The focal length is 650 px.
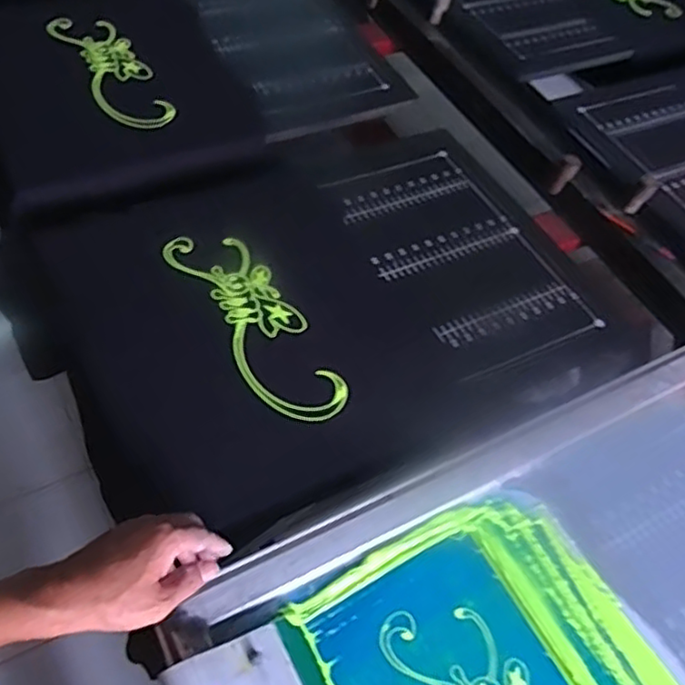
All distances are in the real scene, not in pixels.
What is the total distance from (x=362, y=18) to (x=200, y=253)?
558 millimetres

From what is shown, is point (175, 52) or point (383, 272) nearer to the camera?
point (383, 272)

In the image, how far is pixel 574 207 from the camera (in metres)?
0.906

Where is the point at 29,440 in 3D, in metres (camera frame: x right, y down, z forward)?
(-0.671, 0.209, 1.331)

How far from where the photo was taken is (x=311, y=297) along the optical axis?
73.9 cm

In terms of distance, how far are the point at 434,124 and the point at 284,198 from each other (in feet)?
0.905

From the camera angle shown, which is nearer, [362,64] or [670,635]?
[670,635]

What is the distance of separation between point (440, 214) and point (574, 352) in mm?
237

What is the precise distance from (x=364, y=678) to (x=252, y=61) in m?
0.814

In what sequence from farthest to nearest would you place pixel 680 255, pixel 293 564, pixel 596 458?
pixel 680 255 > pixel 596 458 > pixel 293 564

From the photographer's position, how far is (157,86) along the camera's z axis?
0.872 m

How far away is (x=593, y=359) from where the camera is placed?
75.6cm

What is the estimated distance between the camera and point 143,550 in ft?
1.479

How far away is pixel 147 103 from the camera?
33.66 inches

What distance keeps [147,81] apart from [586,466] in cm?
73.6

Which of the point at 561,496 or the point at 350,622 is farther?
the point at 561,496

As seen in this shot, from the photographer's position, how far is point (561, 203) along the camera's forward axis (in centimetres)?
91.6

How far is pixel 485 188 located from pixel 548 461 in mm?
401

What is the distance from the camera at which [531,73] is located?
1056mm

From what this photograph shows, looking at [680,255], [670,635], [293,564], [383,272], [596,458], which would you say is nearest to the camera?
[293,564]

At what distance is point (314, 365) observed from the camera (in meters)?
0.688

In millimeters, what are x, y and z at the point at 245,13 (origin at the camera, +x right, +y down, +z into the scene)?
(-157, -531, 1019)

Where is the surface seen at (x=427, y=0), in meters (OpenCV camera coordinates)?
(0.138, -0.569, 1.086)
